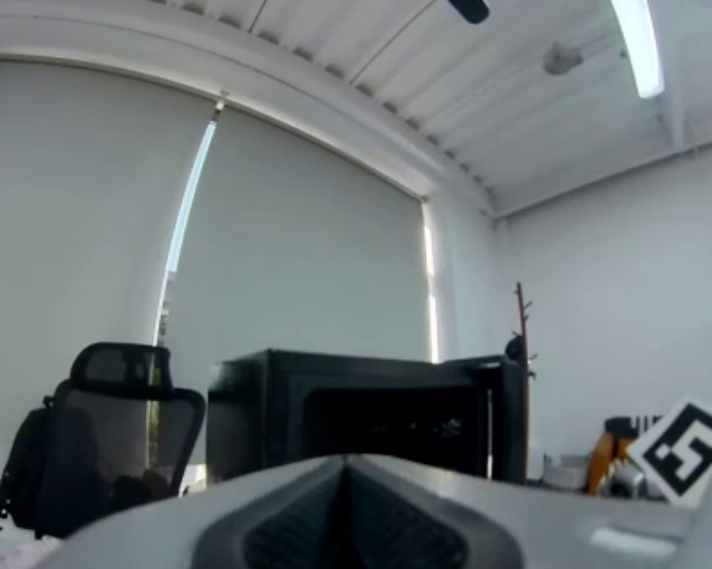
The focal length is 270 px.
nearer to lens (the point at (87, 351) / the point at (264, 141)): The point at (87, 351)
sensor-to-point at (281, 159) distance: 1.53 m
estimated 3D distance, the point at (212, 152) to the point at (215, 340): 0.98 m
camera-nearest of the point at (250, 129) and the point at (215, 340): The point at (215, 340)
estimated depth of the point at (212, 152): 1.28 m
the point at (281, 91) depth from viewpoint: 1.45 m
